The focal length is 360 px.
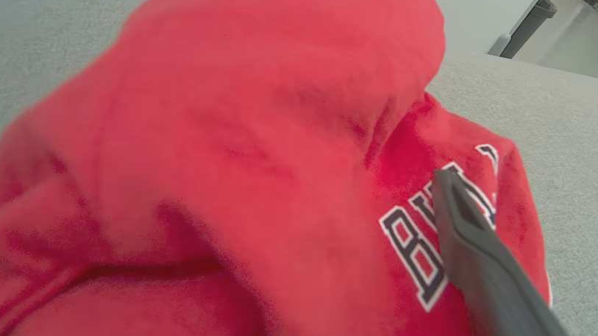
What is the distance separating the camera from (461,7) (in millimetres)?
786

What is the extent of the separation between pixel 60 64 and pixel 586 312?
35.4 cm

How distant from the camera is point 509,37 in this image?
905mm

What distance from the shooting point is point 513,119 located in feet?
1.043

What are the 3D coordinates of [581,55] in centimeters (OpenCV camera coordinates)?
(177.8, -71.0, 197.4)

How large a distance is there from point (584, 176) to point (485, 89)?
125 millimetres

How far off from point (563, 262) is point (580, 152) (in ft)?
0.533

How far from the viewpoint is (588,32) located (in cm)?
233.7

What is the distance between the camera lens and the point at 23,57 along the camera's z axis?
235 mm

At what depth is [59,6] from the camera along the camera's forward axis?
0.276 m

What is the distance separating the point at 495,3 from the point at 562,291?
83.1cm

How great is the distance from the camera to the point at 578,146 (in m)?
0.322

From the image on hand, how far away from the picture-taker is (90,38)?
0.824ft

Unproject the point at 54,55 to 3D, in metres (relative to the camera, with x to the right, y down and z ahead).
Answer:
(-0.148, -0.069, 0.237)

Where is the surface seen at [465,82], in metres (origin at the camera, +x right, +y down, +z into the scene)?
(0.169, -0.086, 0.341)

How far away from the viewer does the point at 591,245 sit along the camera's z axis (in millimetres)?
234
